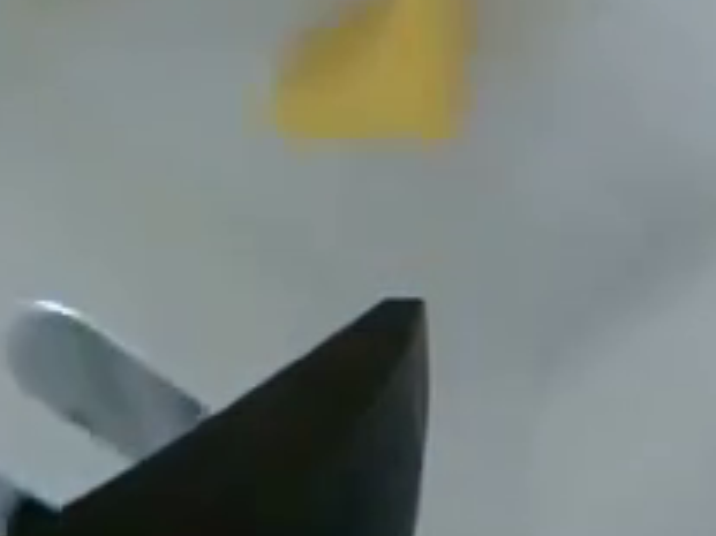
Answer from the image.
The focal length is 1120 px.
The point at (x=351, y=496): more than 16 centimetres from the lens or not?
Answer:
No.
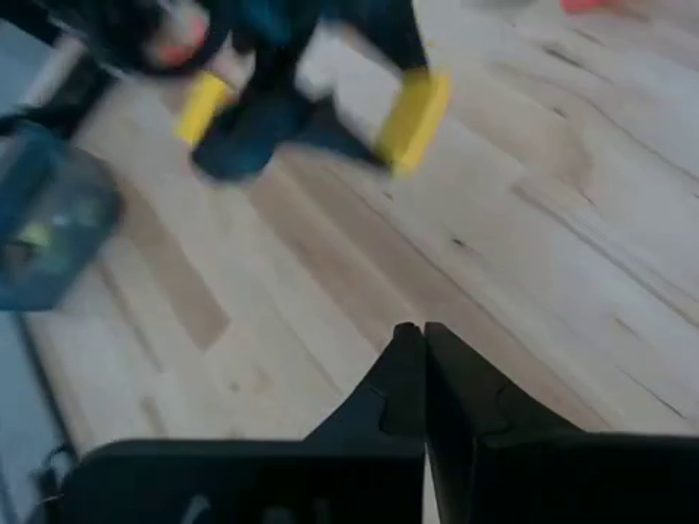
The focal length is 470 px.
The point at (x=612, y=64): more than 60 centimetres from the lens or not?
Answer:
No.
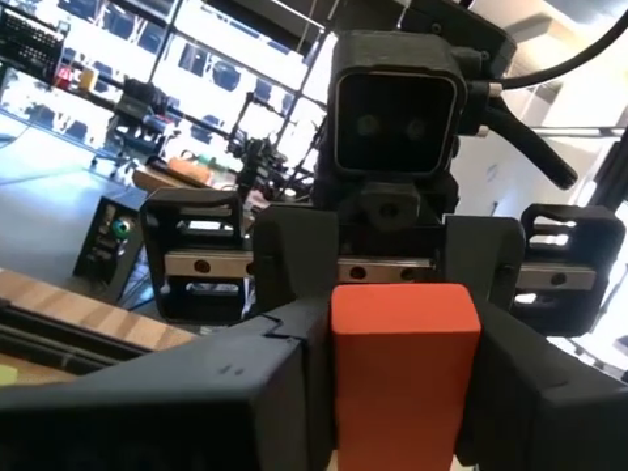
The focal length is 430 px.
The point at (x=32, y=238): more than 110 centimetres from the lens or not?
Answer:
Yes.
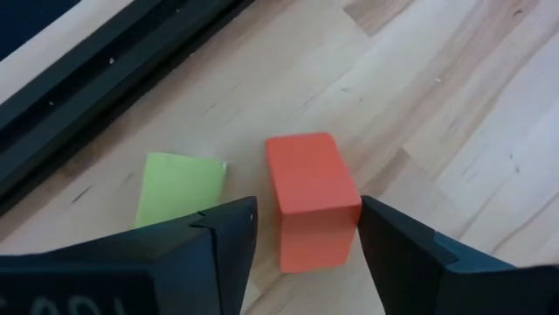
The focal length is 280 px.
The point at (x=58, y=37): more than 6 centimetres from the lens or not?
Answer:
Yes.
